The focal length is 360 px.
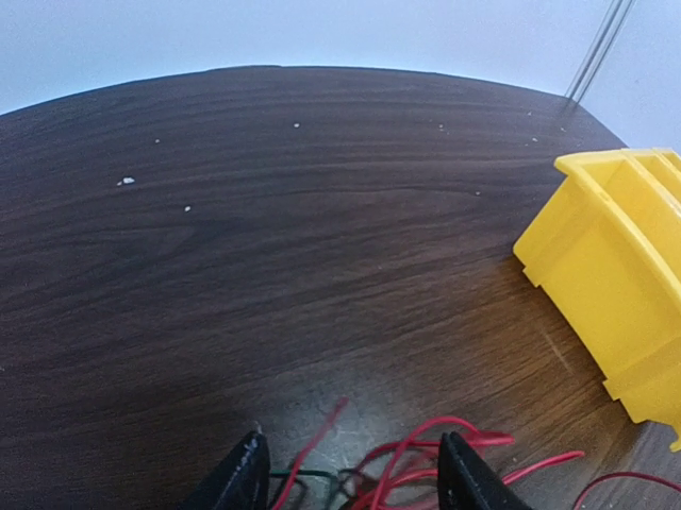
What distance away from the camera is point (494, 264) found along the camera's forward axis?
0.717 feet

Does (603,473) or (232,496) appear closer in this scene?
(232,496)

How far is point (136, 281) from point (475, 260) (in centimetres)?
19.6

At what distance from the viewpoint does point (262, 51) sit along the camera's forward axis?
13.96 inches

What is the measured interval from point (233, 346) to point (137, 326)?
1.90 inches

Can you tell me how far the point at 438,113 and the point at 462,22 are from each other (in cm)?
20.3

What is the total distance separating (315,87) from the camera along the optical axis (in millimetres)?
326

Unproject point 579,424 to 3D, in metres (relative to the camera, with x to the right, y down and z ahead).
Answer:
(0.127, 0.088, 0.156)

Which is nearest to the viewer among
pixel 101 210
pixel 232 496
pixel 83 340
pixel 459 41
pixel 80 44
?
pixel 232 496

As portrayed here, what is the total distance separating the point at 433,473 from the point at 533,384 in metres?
0.077

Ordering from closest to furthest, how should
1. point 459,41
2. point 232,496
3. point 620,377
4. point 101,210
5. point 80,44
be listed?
1. point 232,496
2. point 620,377
3. point 101,210
4. point 80,44
5. point 459,41

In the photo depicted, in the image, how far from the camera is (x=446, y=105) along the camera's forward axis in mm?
362

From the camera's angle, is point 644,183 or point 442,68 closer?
point 644,183

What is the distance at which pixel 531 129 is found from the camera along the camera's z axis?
1.267 feet

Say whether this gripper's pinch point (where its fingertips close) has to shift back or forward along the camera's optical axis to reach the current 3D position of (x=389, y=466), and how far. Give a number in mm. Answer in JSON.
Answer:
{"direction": "forward", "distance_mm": 39}

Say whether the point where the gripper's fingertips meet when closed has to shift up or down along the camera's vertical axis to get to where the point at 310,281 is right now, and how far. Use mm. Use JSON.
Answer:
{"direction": "up", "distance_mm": 45}

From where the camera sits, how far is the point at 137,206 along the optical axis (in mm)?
190

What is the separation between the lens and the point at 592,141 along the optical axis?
436mm

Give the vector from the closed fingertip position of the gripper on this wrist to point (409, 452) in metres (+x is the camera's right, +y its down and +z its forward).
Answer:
(0.024, 0.027, 0.044)

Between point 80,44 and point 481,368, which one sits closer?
point 481,368

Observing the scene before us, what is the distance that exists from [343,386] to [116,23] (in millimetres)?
395

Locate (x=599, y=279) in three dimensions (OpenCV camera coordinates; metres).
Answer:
(0.142, 0.008, 0.169)

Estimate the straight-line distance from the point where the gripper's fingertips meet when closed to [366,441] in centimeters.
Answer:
4.9

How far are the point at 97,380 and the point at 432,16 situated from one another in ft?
1.684

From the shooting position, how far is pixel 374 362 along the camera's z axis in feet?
0.529

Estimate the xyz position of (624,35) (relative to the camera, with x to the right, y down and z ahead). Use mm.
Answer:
(544, -456, 461)

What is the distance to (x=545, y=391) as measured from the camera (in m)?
0.166
